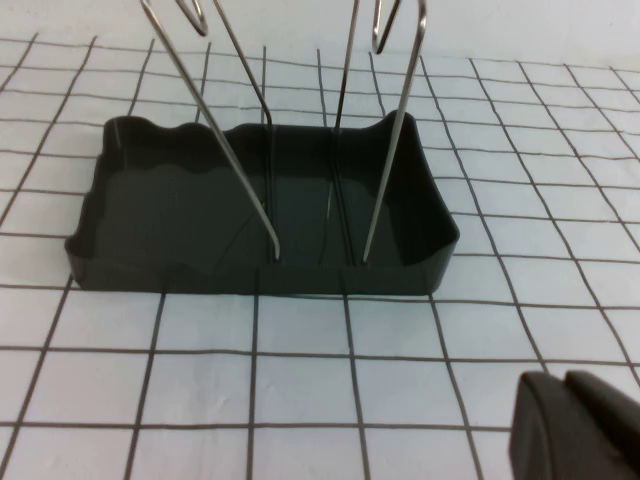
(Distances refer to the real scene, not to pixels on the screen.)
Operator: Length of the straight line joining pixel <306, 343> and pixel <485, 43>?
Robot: The 3D distance between pixel <306, 343> and pixel <485, 43> comes to 41.0 centimeters.
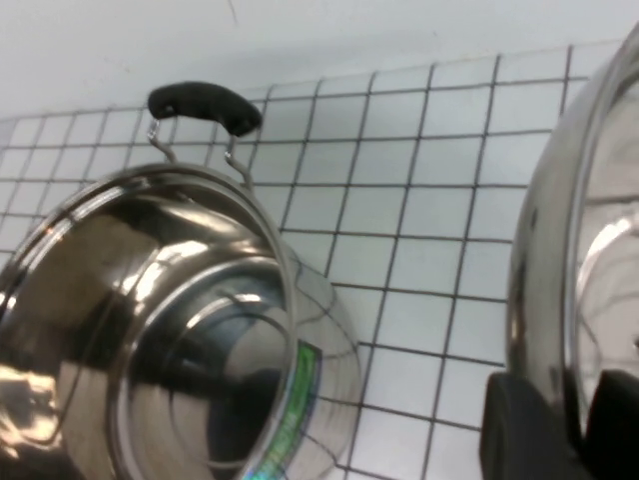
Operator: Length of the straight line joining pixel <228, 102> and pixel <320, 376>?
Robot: The 3D distance between pixel <228, 102> and pixel <320, 376> comes to 15.7 centimeters.
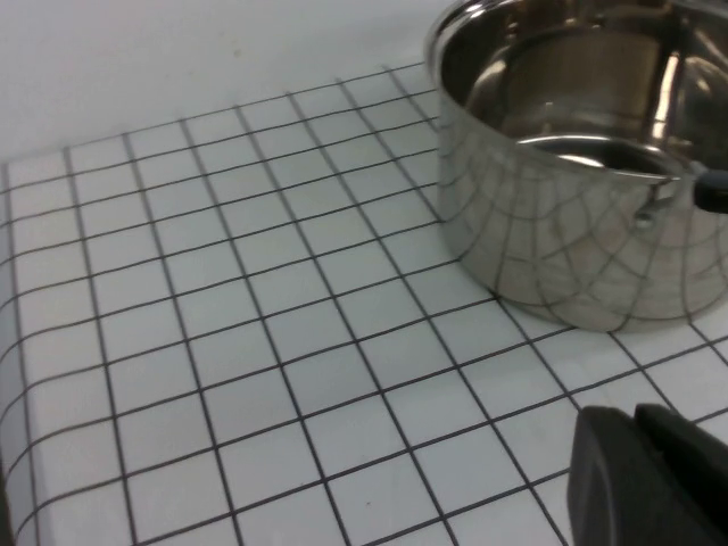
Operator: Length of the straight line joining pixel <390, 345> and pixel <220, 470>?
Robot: The 3D distance between pixel <390, 345> and pixel <220, 470> comes to 12.6 centimeters.
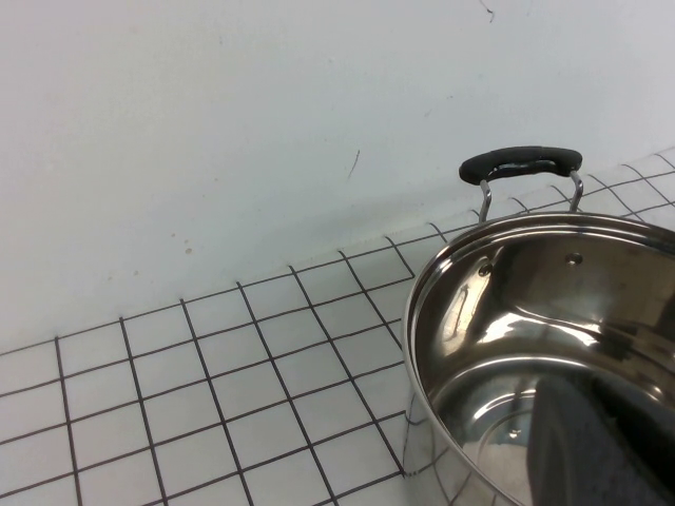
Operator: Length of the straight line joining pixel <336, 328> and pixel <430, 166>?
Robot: The 3D distance between pixel <336, 328> and pixel <430, 166> comes to 18.4 centimeters.
